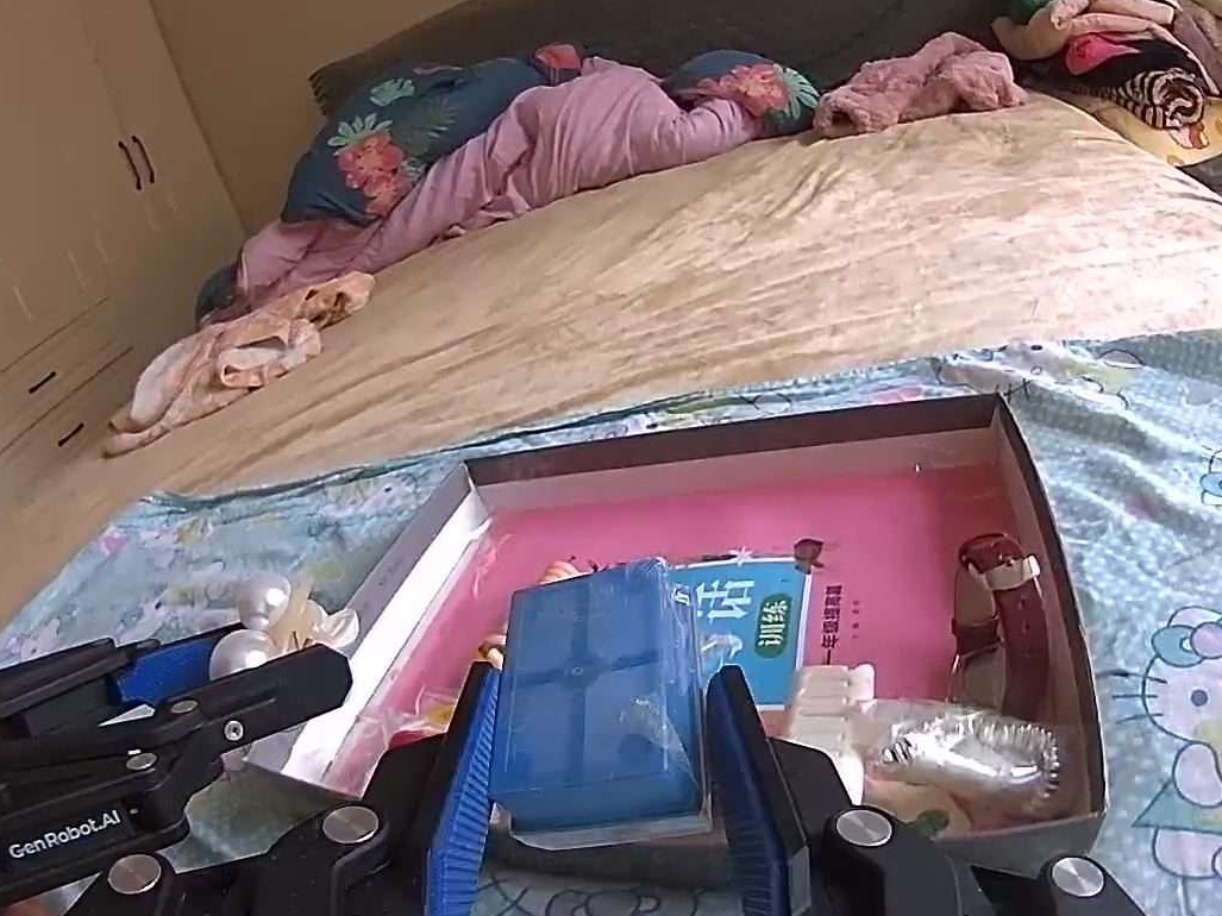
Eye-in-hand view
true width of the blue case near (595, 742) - 3.1cm
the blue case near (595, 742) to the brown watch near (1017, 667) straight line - 13.6cm
